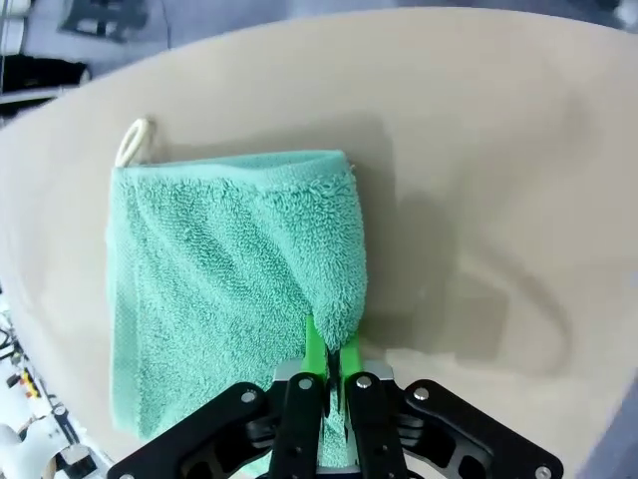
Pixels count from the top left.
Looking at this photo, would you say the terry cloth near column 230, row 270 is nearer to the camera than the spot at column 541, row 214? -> No
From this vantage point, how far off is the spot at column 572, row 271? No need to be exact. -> 11 centimeters or so.
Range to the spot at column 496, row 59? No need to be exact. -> 10 centimeters from the camera.
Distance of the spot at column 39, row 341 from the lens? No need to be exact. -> Roughly 56 centimeters from the viewpoint.
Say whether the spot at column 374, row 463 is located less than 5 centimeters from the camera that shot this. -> No
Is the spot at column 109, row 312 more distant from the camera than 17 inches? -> No
